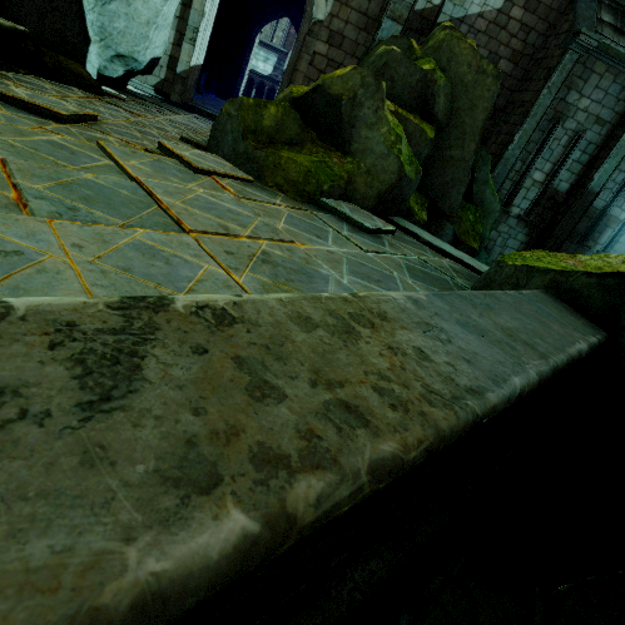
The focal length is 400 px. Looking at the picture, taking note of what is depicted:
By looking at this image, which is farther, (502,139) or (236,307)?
(502,139)

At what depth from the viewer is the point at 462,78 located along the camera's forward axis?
9.53 m

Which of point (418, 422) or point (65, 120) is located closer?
point (418, 422)

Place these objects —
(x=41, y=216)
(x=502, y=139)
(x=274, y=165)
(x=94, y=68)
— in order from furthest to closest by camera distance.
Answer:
(x=502, y=139)
(x=94, y=68)
(x=274, y=165)
(x=41, y=216)

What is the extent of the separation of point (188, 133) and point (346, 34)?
20.3 ft

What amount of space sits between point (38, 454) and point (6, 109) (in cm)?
580

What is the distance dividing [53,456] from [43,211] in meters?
2.67

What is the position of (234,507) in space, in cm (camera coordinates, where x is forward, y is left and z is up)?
(65, 13, -32)

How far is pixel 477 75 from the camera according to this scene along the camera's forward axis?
31.4ft

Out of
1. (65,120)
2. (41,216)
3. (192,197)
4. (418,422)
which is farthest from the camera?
(65,120)

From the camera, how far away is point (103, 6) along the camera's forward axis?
26.6 ft

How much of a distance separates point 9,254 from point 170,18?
380 inches

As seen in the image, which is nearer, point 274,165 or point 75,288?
point 75,288

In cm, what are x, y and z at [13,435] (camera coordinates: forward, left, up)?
(60, 46, -19)

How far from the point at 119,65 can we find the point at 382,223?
7360 mm

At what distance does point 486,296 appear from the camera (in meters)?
2.77

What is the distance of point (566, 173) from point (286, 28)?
28.2 meters

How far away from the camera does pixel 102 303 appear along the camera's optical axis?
96 centimetres

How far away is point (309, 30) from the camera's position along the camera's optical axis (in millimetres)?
11039

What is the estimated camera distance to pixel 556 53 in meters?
11.9

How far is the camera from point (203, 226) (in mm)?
3497

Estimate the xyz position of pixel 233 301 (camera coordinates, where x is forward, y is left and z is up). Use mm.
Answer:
(1245, 250, 36)

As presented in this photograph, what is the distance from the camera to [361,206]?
709 cm
